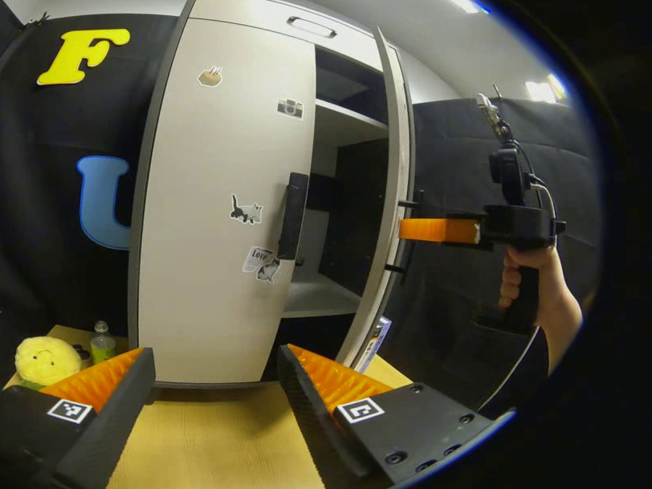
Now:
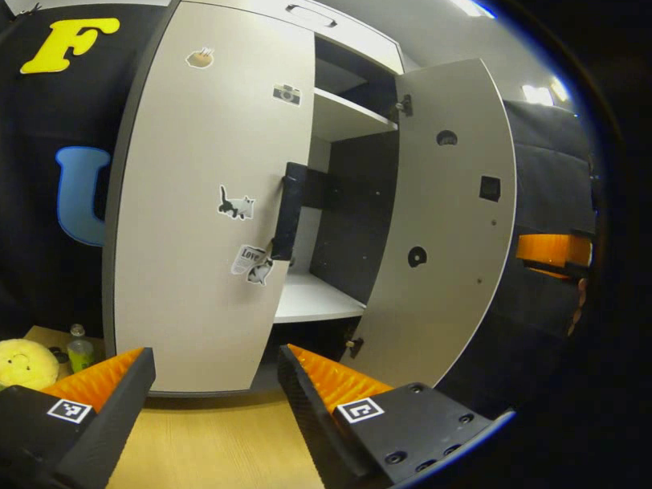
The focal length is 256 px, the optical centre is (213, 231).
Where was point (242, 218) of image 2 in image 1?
[252, 222]
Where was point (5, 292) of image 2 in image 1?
[28, 293]
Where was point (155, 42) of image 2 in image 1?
[168, 60]
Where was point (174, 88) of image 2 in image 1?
[188, 107]
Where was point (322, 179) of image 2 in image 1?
[329, 183]
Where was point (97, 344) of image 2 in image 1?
[119, 340]
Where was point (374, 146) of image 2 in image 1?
[377, 151]
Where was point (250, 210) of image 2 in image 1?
[258, 215]
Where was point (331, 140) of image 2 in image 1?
[337, 146]
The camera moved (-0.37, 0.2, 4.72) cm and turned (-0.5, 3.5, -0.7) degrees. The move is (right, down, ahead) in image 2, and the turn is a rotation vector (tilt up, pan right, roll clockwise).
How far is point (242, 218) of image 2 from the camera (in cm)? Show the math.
In image 1: (252, 222)
Lens distortion: small
Without the rotation = (252, 222) rotated by (0.5, -3.5, 0.7) degrees = (236, 220)
Shift in x = 236 − 242 = -6 px, too small to triangulate
Depth by eye ≈ 35.1 cm
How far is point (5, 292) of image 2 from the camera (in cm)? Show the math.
In image 1: (28, 293)
Lens distortion: too large to triangulate
Depth by eye ≈ 62.4 cm
